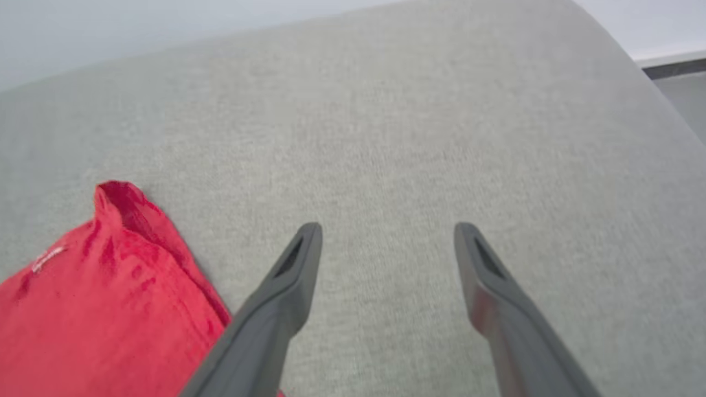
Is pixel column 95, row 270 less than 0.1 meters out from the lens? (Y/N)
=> N
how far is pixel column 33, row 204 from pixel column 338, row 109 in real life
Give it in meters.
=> approx. 0.260 meters
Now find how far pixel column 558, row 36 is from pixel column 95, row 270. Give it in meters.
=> approx. 0.422 meters
